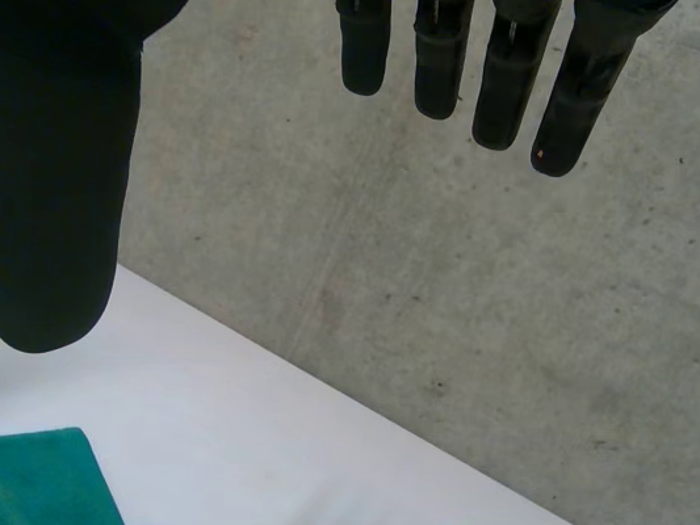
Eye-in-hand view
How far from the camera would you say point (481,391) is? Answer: 667 millimeters
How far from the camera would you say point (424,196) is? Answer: 679 millimeters
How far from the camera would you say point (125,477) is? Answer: 403 millimeters
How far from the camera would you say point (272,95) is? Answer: 744 millimeters
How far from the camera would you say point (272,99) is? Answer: 744 millimeters
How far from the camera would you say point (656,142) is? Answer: 590 millimeters
